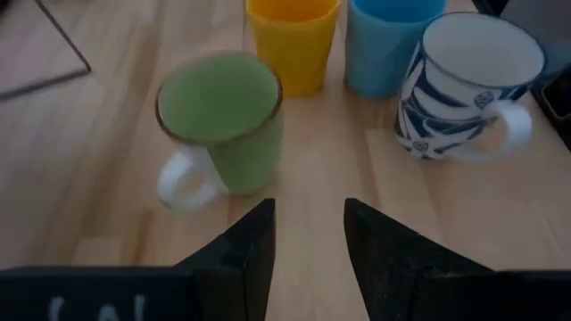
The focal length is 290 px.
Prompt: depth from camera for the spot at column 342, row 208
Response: 10.3 inches

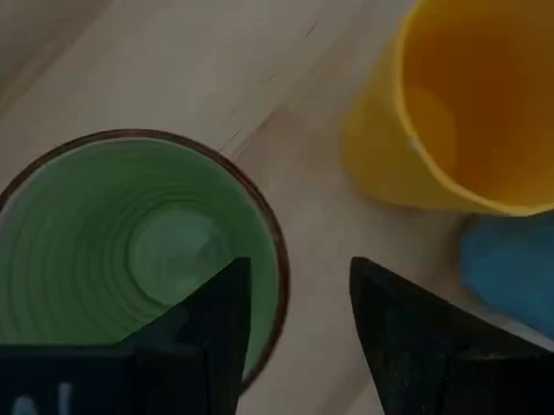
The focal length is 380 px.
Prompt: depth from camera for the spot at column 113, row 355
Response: 1.3 inches

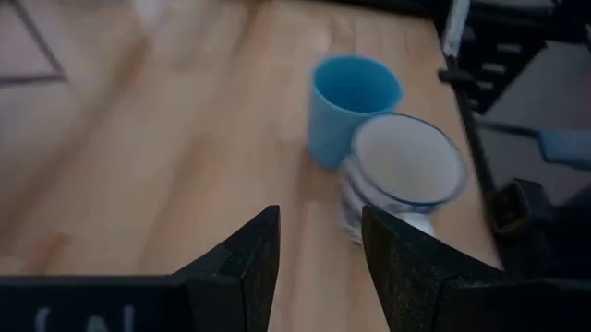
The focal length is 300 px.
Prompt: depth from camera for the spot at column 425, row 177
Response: 8.9 inches

